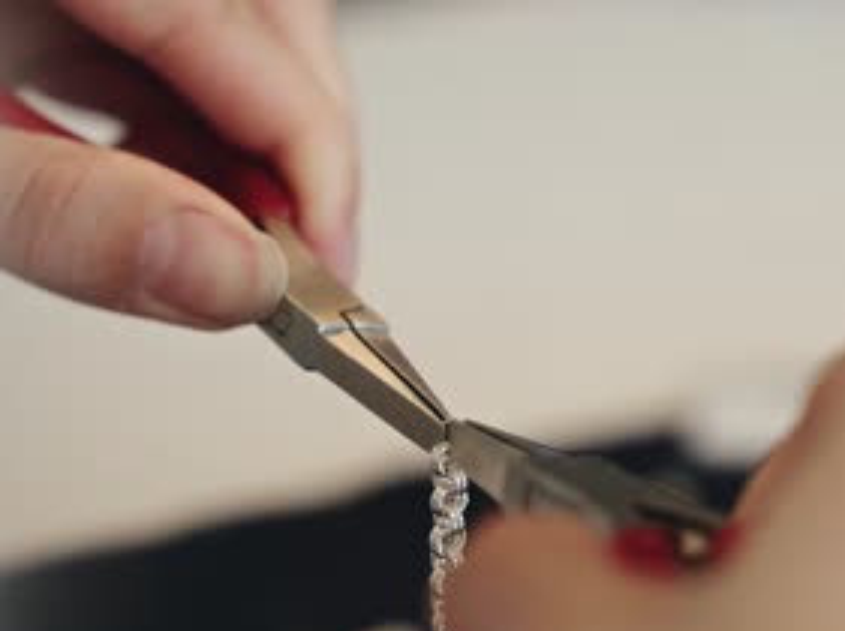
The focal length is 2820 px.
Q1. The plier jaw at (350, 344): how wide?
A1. About 10 mm

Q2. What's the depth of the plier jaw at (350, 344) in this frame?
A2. About 331 mm

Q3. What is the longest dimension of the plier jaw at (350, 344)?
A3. About 33 mm

